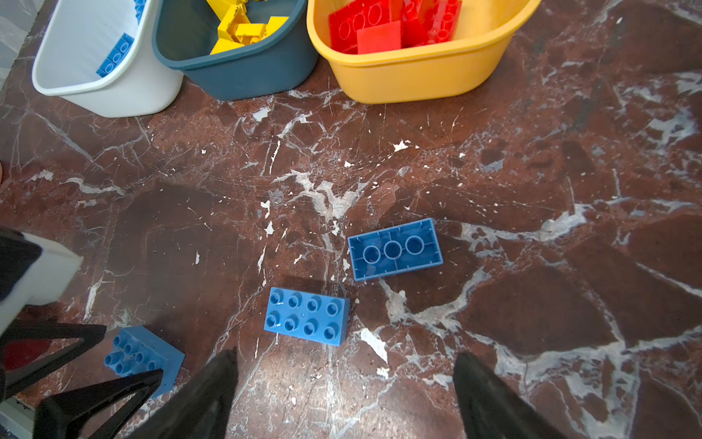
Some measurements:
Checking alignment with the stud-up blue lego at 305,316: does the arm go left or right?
Left
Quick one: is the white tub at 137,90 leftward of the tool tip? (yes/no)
Yes
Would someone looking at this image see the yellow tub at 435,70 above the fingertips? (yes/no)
Yes
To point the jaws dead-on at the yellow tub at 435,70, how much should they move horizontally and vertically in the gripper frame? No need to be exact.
Right by 0.07 m and up by 0.10 m
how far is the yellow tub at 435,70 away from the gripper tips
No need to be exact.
About 0.19 m
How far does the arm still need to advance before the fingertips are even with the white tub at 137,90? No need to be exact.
About 0.24 m
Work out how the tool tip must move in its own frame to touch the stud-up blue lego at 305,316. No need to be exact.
Left by 0.03 m, down by 0.06 m and forward by 0.08 m
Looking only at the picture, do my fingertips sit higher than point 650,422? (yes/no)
Yes
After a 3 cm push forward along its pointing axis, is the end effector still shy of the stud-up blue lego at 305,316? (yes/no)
Yes
